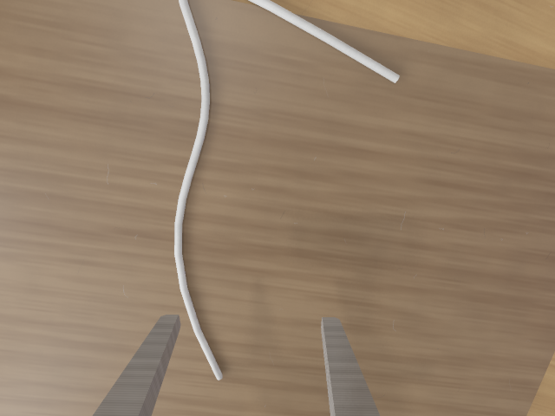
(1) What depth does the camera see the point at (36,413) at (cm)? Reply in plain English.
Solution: Close to 25.1 cm.
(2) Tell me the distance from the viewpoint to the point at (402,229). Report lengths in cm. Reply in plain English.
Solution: 22.9 cm, roughly.
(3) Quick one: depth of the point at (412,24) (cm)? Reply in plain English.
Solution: Looks like 19.7 cm.
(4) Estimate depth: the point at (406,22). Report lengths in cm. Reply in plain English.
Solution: Approximately 19.7 cm.
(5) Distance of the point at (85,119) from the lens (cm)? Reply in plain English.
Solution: About 20.0 cm.
